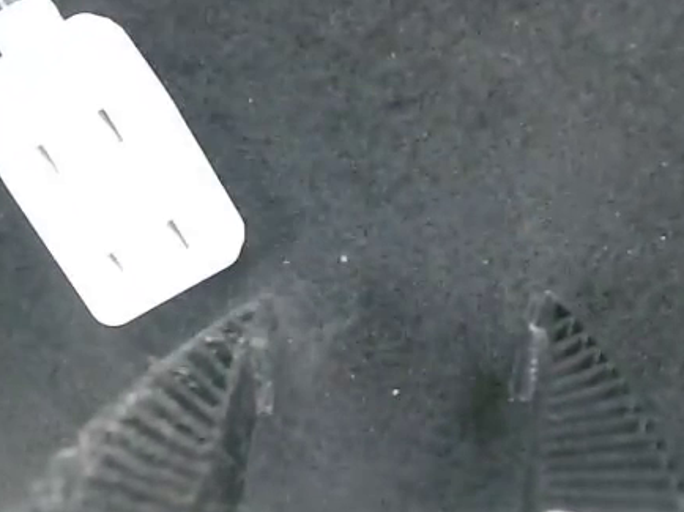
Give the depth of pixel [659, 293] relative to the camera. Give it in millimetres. around 152 mm
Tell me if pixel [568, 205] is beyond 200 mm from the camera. nope
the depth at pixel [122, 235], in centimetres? around 13.4 cm
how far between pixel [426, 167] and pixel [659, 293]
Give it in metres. around 0.057 m
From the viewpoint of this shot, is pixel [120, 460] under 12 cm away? yep
